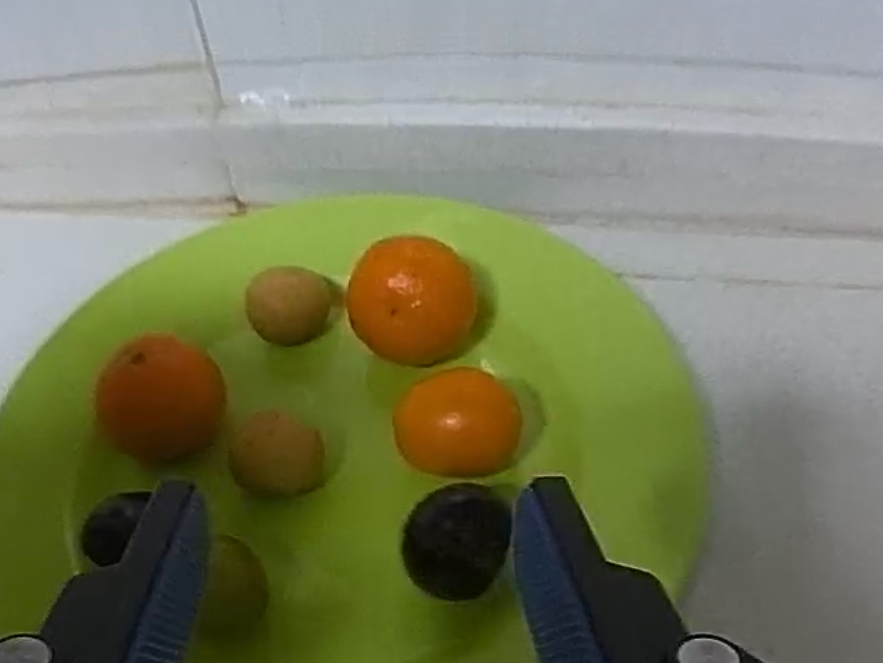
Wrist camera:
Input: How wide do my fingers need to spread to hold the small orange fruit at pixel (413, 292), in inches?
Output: 1.6 in
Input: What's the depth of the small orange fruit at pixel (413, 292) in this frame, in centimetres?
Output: 25.1 cm
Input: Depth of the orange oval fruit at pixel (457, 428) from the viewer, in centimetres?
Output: 22.2 cm
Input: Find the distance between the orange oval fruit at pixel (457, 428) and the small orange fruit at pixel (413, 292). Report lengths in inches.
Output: 1.9 in
